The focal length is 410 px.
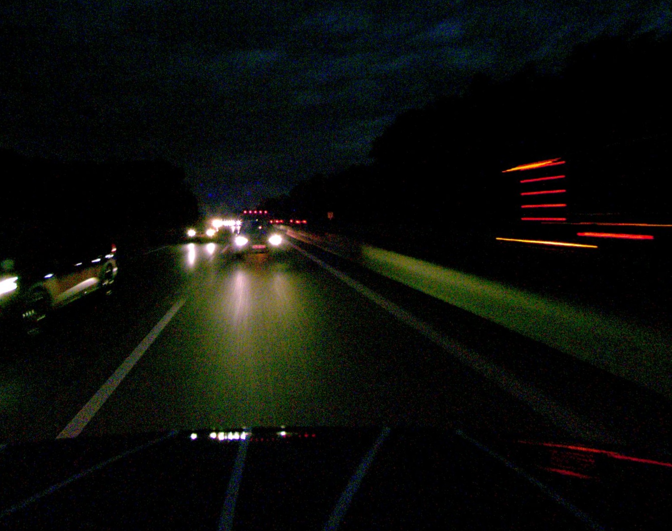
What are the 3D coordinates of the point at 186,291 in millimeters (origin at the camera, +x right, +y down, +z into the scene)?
(-3482, 632, 9184)

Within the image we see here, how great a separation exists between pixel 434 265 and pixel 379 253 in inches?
134

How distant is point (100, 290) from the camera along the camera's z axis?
23.7 feet

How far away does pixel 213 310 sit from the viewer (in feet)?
24.2

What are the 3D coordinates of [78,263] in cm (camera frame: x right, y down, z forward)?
(-439, 1, 632)

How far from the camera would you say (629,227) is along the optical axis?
54.4ft

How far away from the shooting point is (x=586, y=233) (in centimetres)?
1837

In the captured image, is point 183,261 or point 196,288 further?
point 183,261

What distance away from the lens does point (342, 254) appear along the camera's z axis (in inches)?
629

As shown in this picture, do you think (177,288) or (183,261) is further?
(183,261)

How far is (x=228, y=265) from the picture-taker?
45.9 feet

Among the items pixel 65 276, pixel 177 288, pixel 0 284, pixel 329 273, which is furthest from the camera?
pixel 329 273

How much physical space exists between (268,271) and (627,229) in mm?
14974

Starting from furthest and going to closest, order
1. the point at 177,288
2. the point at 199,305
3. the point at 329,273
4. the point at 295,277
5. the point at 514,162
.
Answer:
the point at 514,162 > the point at 329,273 > the point at 295,277 > the point at 177,288 > the point at 199,305

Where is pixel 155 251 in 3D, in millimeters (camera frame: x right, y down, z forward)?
(-9434, -625, 20196)

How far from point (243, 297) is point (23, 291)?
4.50 metres

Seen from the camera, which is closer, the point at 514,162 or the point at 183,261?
the point at 183,261

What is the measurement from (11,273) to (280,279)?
689 cm

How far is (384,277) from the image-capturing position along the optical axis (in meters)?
10.7

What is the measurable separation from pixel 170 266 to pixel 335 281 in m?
6.65

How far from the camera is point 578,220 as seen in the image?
18.7 m

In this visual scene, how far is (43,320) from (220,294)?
4.05 meters

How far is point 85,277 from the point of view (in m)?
6.55
